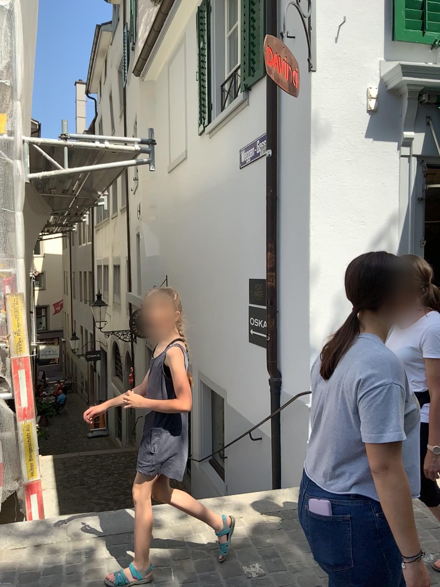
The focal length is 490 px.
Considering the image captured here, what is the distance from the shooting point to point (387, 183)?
416 centimetres

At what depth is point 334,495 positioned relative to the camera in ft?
4.57

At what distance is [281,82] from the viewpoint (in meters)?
4.07

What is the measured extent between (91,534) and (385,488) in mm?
2033

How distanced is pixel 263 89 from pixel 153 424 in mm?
3712

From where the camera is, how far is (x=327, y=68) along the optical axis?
13.2 ft

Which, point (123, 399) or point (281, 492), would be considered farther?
point (281, 492)

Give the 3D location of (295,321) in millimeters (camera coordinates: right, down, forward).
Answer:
(655, 256, 4301)

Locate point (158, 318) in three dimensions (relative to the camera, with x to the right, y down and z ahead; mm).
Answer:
(-298, 128, 2326)

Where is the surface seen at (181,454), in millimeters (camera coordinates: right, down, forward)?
(-191, 778, 2354)

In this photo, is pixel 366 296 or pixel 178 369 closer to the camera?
pixel 366 296

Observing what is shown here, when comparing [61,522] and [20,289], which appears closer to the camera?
[61,522]

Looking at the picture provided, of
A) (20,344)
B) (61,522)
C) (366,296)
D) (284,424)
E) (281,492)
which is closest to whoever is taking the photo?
(366,296)

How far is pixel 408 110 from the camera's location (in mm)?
4094

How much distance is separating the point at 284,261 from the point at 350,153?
41.7 inches

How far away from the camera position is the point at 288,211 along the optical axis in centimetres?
430

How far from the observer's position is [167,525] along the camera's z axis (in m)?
2.87

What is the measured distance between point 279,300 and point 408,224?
4.20ft

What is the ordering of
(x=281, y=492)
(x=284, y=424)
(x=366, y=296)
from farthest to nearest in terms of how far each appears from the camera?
(x=284, y=424) > (x=281, y=492) > (x=366, y=296)

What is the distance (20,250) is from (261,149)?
2.47 m

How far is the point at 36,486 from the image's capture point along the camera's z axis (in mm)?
3914

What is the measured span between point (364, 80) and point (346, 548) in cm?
377

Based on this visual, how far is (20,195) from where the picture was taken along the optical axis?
3809mm
